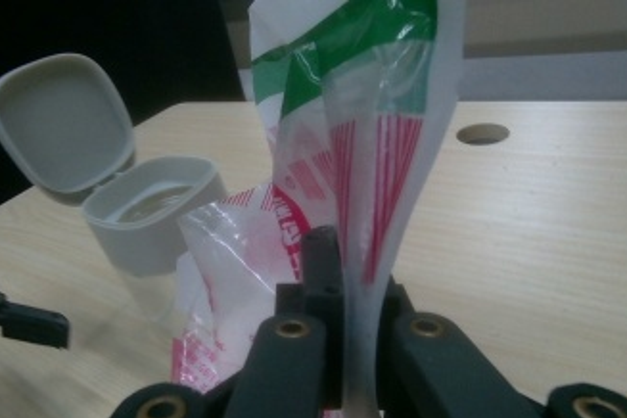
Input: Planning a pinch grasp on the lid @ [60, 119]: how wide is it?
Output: That'd be about 7.6 centimeters.
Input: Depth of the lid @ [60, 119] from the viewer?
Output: Estimated at 24.9 centimeters.
